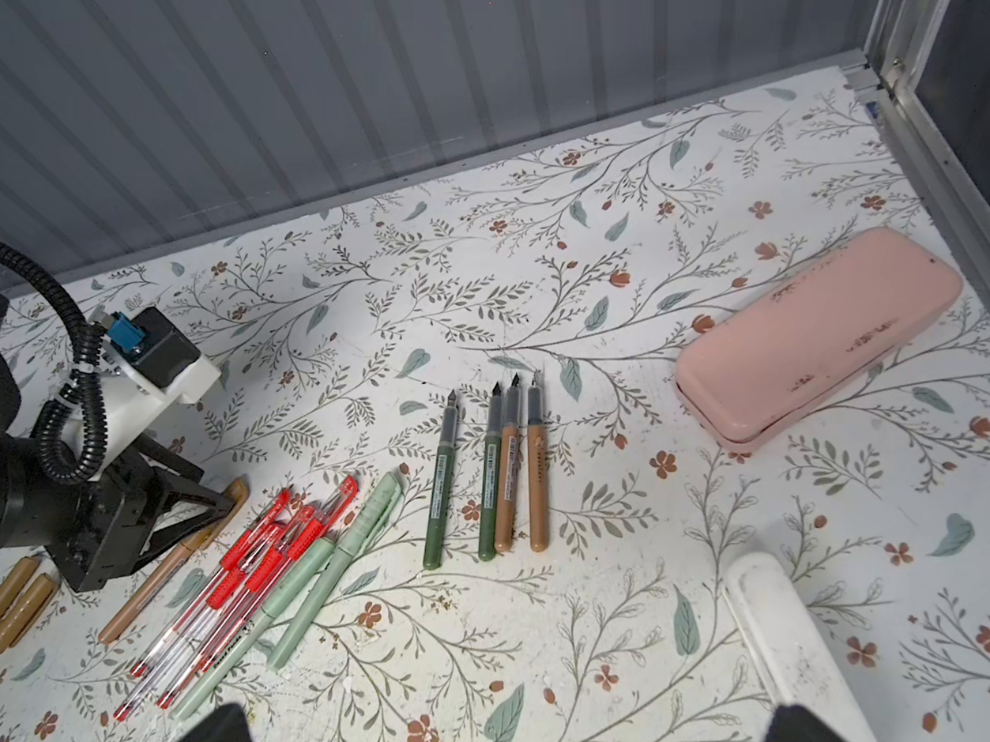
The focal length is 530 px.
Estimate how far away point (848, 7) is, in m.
0.456
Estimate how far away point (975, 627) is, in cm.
26.1
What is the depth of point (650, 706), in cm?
28.2
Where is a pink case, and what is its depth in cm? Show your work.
Position in the image: (764, 369)
Opposite edges: (695, 415), (931, 254)
Span in the image = sqrt((931 - 695)**2 + (415 - 254)**2) = 286 px
Actual span ~ 16.8 cm
Distance = focal length * actual span / span in the image = 530 * 16.8 / 286 = 31.1 cm
